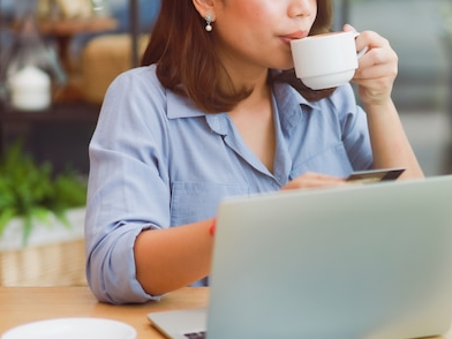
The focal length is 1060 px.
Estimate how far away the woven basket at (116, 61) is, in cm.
329.5
